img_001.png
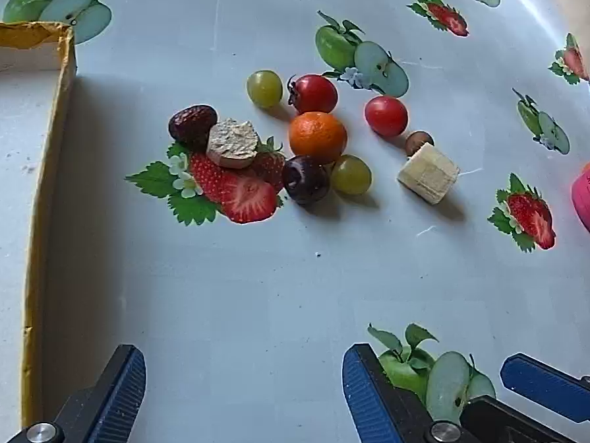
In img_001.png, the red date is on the left.
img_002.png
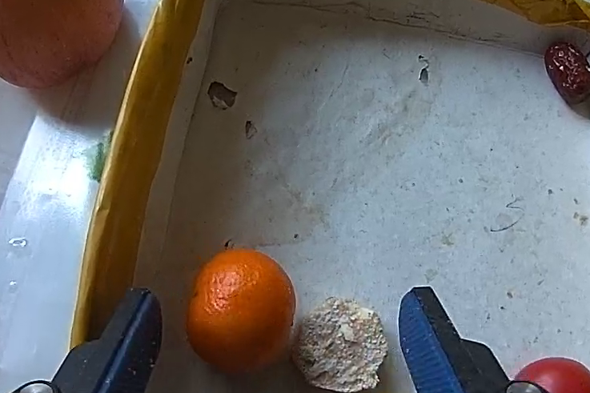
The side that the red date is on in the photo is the right.
